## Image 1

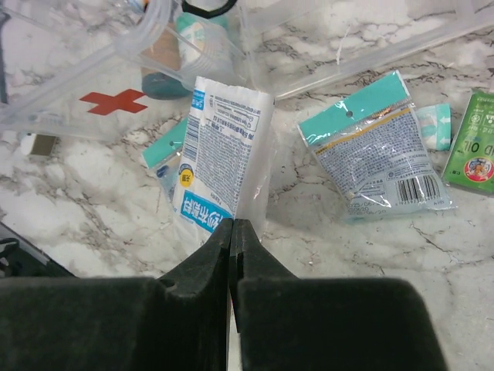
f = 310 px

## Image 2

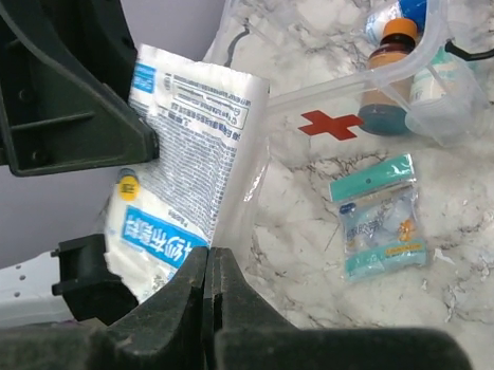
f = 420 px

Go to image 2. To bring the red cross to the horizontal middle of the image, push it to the left.
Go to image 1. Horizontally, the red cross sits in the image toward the left.
